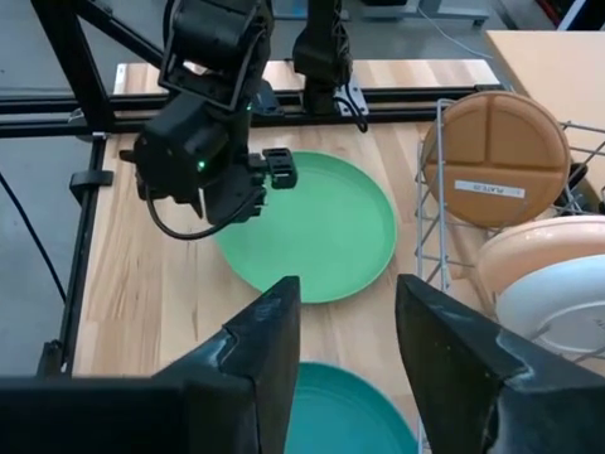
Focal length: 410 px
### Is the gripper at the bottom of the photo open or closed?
Open

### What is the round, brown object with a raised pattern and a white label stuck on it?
A plate

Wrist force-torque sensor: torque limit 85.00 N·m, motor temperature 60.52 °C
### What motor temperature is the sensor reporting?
60.52 °C

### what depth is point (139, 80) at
Roughly 73.9 cm.

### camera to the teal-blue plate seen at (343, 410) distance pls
Roughly 45.4 cm.

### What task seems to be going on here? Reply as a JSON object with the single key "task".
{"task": "moving plates between the table and a wire dish rack"}

